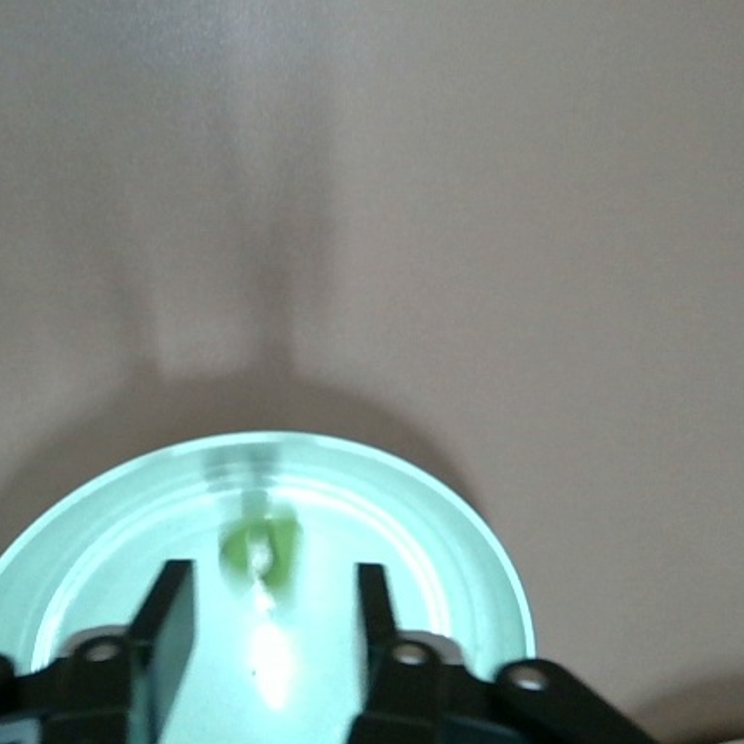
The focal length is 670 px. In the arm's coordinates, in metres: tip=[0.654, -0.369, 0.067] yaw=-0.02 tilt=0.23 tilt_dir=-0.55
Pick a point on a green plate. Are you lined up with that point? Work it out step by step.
Green plate: pixel (278, 513)
Going straight down, the gripper lands at: (247, 509)
Gap right in the picture ≈ 0.011 m
Gap up in the picture ≈ -0.002 m
Picture right, in the arm's axes = (cos(yaw), sin(yaw)) = (cos(-0.02), sin(-0.02)) = (1.000, -0.020)
Picture up, in the arm's axes = (-sin(yaw), cos(yaw)) = (0.020, 1.000)
Move = gap right × picture right + gap up × picture up = 0.011 × (1.000, -0.020) + (-0.002) × (0.020, 1.000) = (0.011, -0.002) m
Target = tip + move = (0.654, -0.369) + (0.011, -0.002) = (0.665, -0.371) m
Length of the move = √(0.011² + (-0.002)²) = 0.011 m
Lined up (within 0.02 m)? 0.011 < 0.02, so yes
